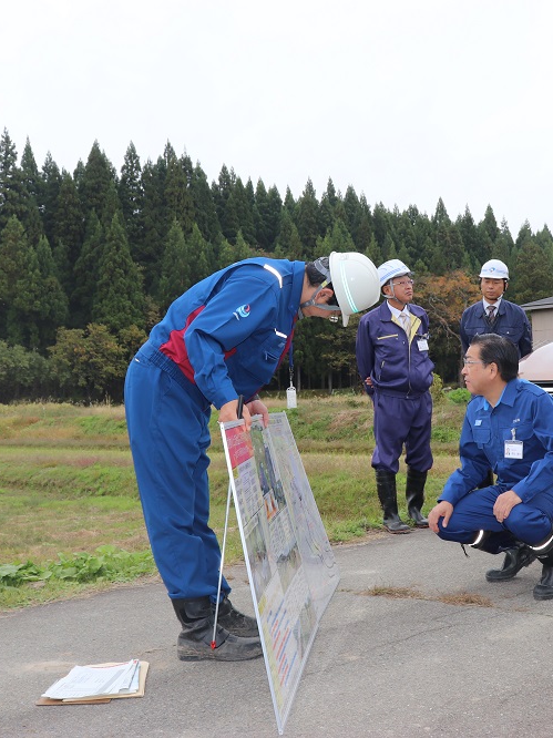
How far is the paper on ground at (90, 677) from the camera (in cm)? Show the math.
Endpoints: (44, 692), (138, 681)
Real size ~ 38.0 cm
Size in the image = sqrt((138 - 44)**2 + (692 - 681)**2) = 95 px
Focal length ~ 840 px
Depth = focal length * real size / size in the image = 840 * 38.0 / 95 = 336.0 cm
